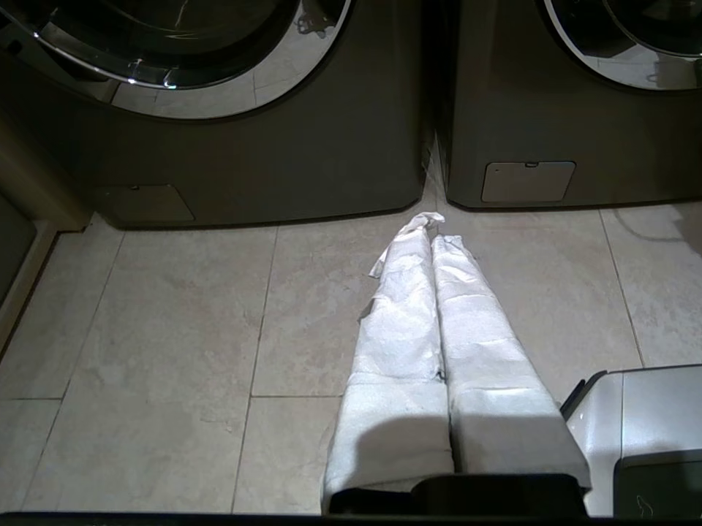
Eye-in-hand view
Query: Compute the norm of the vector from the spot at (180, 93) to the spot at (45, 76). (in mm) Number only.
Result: 189
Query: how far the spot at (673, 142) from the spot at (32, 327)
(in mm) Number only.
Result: 1257
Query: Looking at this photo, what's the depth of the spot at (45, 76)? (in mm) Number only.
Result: 720
